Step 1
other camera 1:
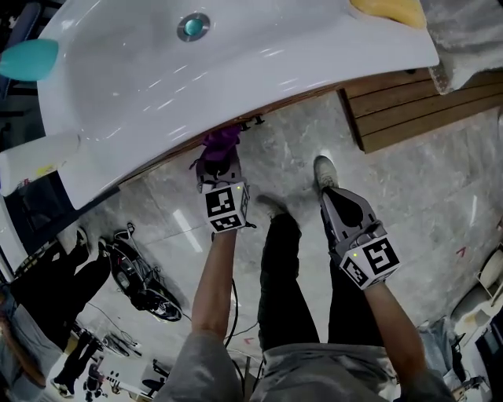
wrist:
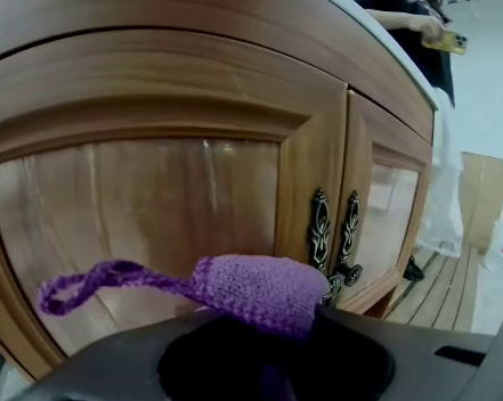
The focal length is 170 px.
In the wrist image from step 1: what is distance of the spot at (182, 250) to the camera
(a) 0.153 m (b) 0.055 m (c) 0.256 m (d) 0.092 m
(d)
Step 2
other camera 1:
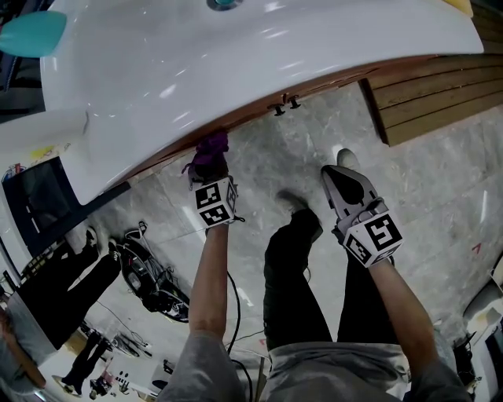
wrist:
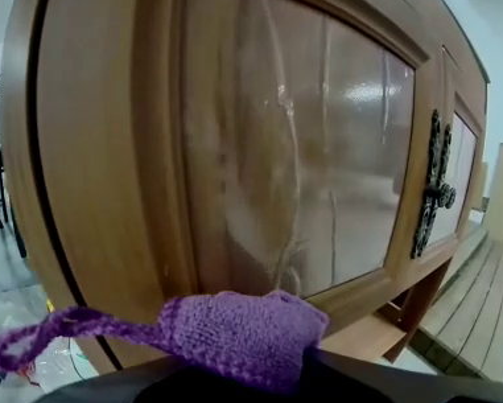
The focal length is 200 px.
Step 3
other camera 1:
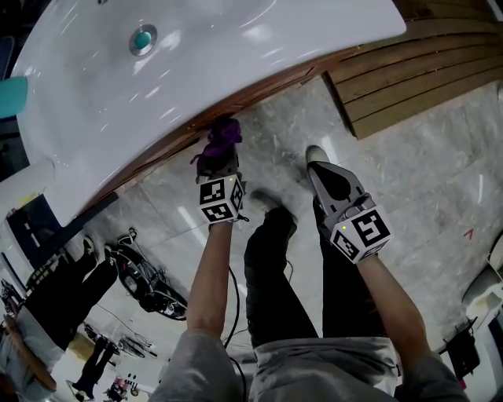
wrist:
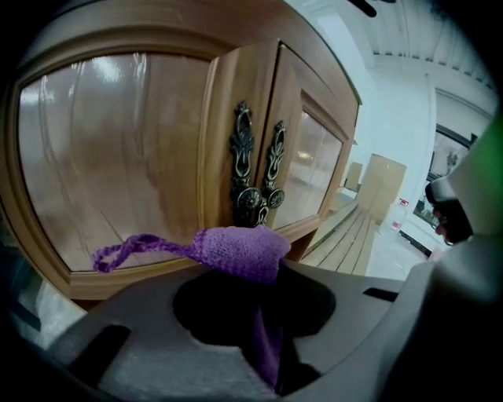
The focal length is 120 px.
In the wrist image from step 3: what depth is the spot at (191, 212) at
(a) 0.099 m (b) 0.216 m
(a)
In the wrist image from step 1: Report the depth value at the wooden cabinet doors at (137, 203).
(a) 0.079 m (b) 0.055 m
(a)
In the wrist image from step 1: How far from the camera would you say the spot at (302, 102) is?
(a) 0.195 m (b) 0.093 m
(b)
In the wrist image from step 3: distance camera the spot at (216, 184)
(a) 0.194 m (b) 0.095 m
(b)
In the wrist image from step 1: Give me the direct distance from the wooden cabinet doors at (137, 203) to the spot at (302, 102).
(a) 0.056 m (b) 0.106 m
(b)
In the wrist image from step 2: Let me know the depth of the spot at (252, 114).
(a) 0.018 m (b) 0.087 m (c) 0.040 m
(b)
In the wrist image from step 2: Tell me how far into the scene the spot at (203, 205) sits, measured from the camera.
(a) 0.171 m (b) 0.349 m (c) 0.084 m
(c)
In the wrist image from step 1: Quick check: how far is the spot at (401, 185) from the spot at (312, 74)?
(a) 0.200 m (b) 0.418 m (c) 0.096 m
(a)
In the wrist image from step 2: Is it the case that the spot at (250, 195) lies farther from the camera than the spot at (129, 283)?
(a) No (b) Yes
(b)
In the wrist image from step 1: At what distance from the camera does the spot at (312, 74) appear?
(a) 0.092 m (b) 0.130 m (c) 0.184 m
(a)
